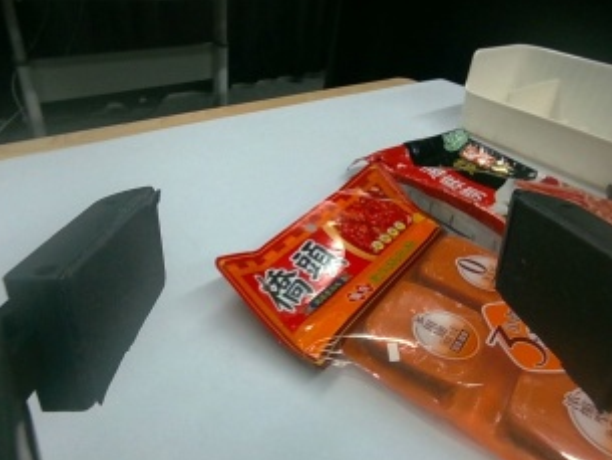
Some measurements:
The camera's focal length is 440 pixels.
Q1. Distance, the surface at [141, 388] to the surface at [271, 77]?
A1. 104.9 in

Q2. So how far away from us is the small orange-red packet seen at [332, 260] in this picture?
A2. 11.5 in.

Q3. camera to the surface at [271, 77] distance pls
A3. The surface at [271, 77] sits about 105.2 in away.

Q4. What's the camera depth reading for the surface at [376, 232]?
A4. 12.8 in or so.

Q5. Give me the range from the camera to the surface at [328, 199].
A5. Approximately 13.4 in.

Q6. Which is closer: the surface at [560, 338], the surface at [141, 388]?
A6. The surface at [560, 338] is closest.

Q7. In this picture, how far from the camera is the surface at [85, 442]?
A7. 7.3 in from the camera.

